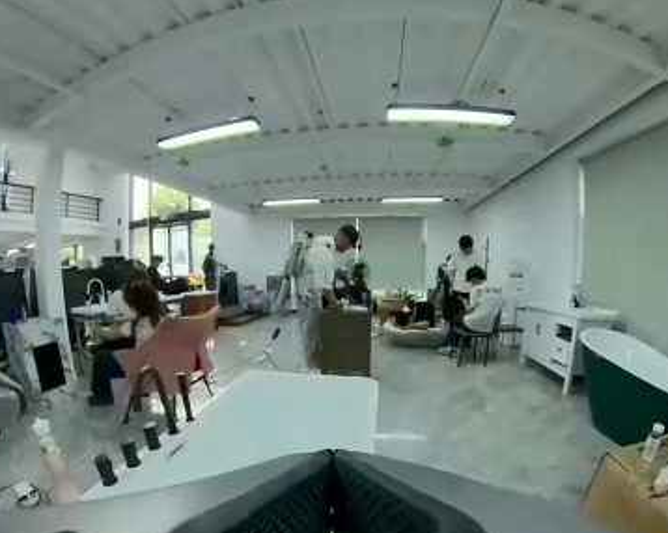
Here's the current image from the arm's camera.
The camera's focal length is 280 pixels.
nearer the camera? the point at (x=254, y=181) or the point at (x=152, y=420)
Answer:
The point at (x=152, y=420), it seems.
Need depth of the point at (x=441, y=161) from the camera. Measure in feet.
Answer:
Its depth is about 14.3 ft.
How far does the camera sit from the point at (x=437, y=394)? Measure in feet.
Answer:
I'd estimate 7.7 ft.
